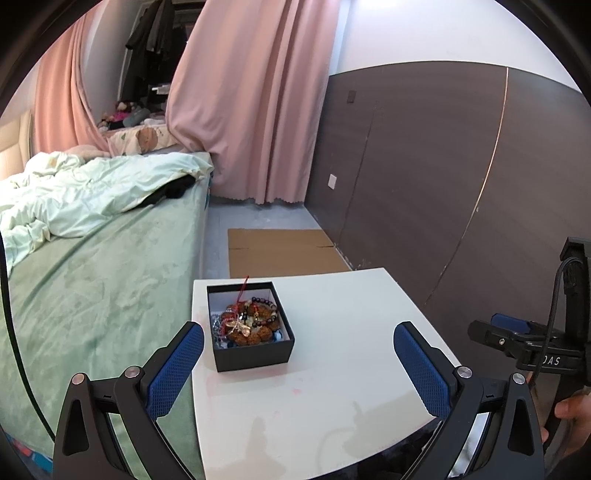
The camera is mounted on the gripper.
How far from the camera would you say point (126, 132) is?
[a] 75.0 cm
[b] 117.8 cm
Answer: b
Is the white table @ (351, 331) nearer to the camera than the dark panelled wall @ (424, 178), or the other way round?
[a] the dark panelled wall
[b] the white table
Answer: b
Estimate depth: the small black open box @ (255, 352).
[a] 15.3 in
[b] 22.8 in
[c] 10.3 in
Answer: c
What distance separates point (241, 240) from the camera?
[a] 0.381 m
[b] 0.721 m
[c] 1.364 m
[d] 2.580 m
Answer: c
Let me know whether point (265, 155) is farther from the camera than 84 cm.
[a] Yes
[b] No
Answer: a
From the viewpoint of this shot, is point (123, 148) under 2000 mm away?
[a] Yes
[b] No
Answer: a
